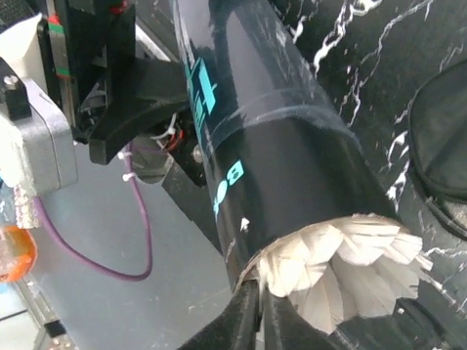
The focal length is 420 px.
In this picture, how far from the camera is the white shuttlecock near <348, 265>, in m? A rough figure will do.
Depth: 0.15 metres.

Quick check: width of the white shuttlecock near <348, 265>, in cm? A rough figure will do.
Around 5 centimetres across.

